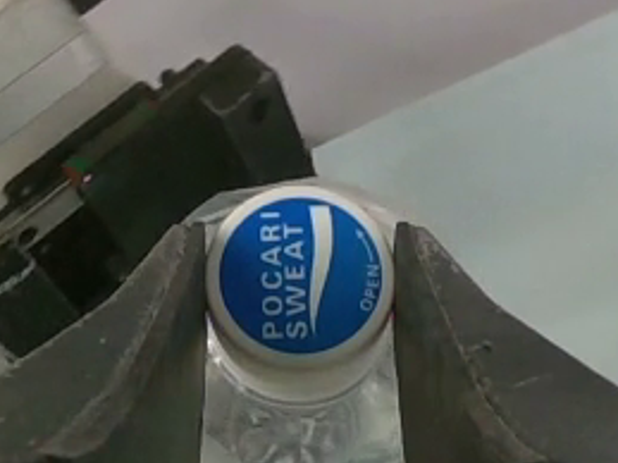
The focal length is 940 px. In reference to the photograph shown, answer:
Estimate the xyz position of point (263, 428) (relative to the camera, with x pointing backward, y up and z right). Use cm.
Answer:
(-16.7, -3.4, -0.8)

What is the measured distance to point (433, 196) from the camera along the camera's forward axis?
761 mm

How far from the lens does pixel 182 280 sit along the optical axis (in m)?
0.119

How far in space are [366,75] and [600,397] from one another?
0.828 meters

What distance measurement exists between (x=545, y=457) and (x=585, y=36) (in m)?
0.790

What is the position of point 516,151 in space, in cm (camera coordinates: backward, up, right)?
(-74.9, 6.5, 16.7)

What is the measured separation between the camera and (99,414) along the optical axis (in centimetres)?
7.8

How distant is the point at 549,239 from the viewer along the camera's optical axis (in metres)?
0.676

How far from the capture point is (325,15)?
0.844 meters

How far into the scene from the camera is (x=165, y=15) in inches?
32.64

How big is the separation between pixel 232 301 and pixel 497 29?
782mm

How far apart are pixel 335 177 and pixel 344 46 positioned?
130mm

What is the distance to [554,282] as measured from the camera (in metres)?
0.651

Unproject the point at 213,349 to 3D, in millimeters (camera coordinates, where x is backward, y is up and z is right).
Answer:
(-147, -18, -15)

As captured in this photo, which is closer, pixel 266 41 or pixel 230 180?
pixel 230 180

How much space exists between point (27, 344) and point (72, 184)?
0.146ft

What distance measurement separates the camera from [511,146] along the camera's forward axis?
75.4 cm

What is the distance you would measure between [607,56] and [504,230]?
190 millimetres

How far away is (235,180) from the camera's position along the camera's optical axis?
0.287m
